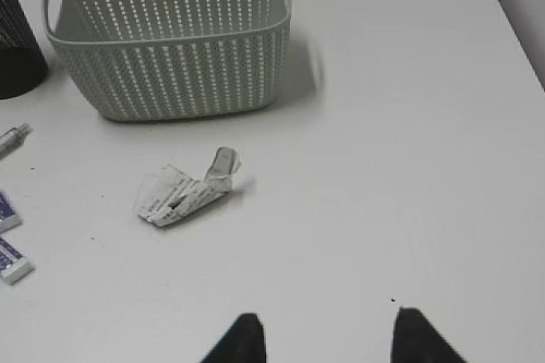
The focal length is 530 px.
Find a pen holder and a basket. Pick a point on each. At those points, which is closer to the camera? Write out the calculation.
Pen holder: at (15, 64), depth ≈ 51.4 cm
Basket: at (144, 59), depth ≈ 44.2 cm
Comparison: 44.2 < 51.4
Closer: basket
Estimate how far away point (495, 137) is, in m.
0.501
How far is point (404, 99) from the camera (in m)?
0.536
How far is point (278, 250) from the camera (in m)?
0.416
